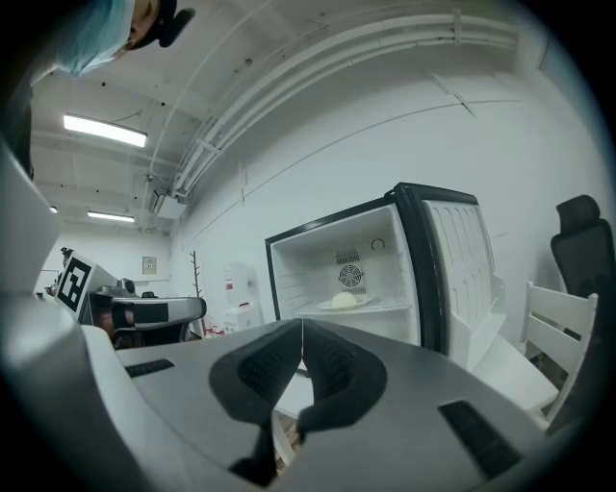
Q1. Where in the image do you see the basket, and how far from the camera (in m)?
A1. I can't find the basket in this picture.

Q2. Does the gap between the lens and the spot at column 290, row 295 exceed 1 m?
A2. Nope.

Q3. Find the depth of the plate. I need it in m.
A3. 0.37 m.

